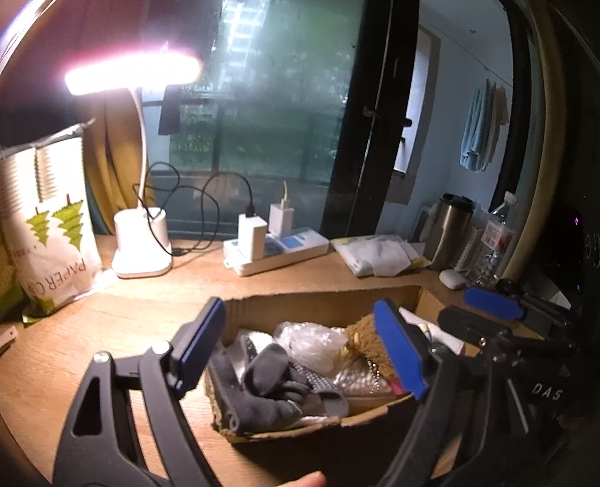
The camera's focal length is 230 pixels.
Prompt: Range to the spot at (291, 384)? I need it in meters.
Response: 0.154 m

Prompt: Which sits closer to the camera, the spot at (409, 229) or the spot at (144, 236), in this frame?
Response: the spot at (144, 236)

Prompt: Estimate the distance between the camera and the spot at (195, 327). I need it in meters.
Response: 0.086 m

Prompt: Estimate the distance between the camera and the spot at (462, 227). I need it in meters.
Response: 0.399 m

